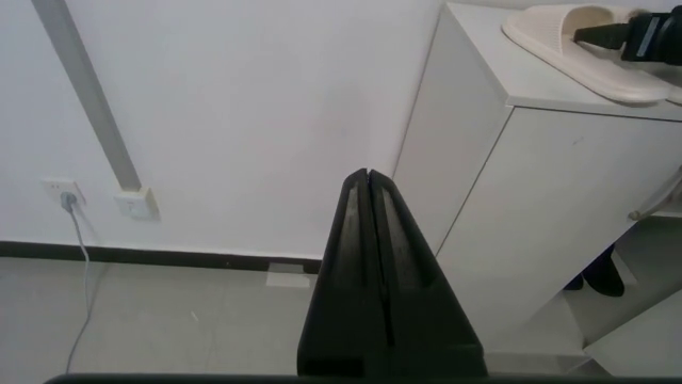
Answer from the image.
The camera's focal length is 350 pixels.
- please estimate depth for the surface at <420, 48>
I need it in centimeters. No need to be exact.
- 55 cm.
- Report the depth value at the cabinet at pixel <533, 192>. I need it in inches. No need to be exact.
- 15 in.
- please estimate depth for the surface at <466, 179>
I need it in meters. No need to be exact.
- 0.39 m.
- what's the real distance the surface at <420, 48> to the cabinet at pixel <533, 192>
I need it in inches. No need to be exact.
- 12 in.
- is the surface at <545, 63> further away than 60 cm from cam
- No.
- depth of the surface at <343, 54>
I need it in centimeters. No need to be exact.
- 56 cm.
